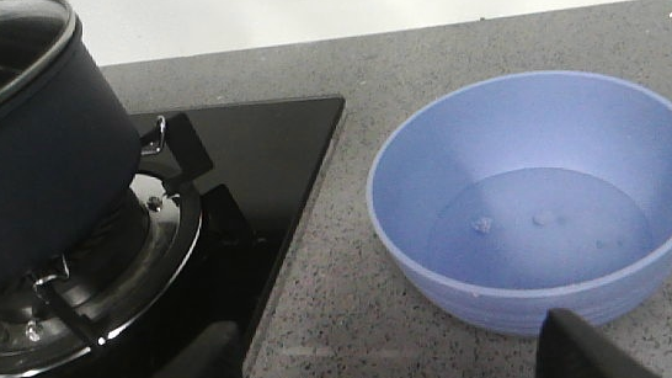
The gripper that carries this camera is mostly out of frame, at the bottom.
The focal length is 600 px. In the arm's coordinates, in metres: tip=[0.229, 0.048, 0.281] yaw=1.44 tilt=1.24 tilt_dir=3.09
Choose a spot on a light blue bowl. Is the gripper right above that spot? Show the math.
Light blue bowl: pixel (538, 191)
Spot straight below the gripper: below the picture
Error right in the picture ≈ 0.055 m
Error up in the picture ≈ 0.184 m
Picture right, in the arm's axes = (cos(yaw), sin(yaw)) = (cos(1.44), sin(1.44)) = (0.130, 0.991)
Picture up, in the arm's axes = (-sin(yaw), cos(yaw)) = (-0.991, 0.130)
Move = error right × picture right + error up × picture up = 0.055 × (0.130, 0.991) + 0.184 × (-0.991, 0.130) = (-0.175, 0.078) m
Goal = tip + move = (0.229, 0.048) + (-0.175, 0.078) = (0.054, 0.126) m
Length of the move = √((-0.175)² + 0.078²) = 0.192 m
Lined up (within 0.02 m)? 0.192 ≥ 0.02, so no
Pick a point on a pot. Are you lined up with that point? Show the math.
Pot: pixel (64, 136)
Spot straight below the gripper: below the picture
Error right in the picture ≈ -0.172 m
Error up in the picture ≈ 0.185 m
Picture right, in the arm's axes = (cos(yaw), sin(yaw)) = (cos(1.44), sin(1.44)) = (0.130, 0.991)
Picture up, in the arm's axes = (-sin(yaw), cos(yaw)) = (-0.991, 0.130)
Move = error right × picture right + error up × picture up = -0.172 × (0.130, 0.991) + 0.185 × (-0.991, 0.130) = (-0.206, -0.146) m
Goal = tip + move = (0.229, 0.048) + (-0.206, -0.146) = (0.023, -0.098) m
Length of the move = √((-0.206)² + (-0.146)²) = 0.252 m
Lined up (within 0.02 m)? 0.252 ≥ 0.02, so no
